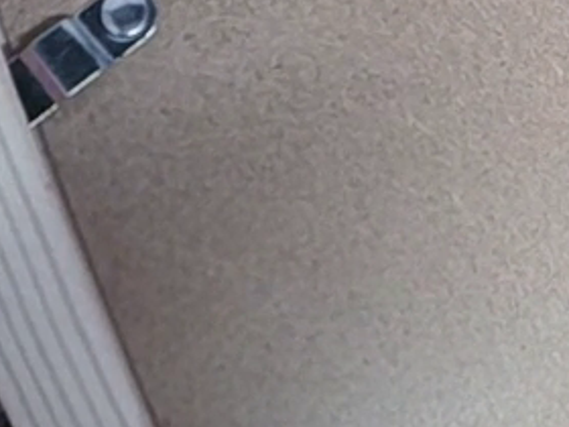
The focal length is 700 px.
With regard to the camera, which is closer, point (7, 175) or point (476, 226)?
point (7, 175)

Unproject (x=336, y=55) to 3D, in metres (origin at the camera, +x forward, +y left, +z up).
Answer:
(0.097, -0.008, 0.022)

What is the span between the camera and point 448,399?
0.10m

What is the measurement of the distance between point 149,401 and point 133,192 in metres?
0.03

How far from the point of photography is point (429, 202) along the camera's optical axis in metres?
0.10

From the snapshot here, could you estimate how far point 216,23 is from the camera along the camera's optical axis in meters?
0.09

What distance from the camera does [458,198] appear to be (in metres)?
0.10

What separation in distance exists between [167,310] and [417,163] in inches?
1.63

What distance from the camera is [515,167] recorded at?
4.16 inches

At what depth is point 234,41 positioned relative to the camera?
0.304 feet

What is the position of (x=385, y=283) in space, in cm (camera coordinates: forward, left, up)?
(9.9, -1.4, -1.0)

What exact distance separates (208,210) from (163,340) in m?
0.02

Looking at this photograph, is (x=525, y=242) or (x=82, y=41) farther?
(x=525, y=242)

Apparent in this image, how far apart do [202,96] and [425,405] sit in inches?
2.18

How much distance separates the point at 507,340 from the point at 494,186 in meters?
0.02

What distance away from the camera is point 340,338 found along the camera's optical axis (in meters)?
0.10

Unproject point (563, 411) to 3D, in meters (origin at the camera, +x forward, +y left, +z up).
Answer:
(0.110, -0.049, -0.032)

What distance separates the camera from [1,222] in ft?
0.26

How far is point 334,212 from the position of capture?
0.317 ft

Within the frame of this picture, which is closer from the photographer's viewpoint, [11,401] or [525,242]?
[11,401]
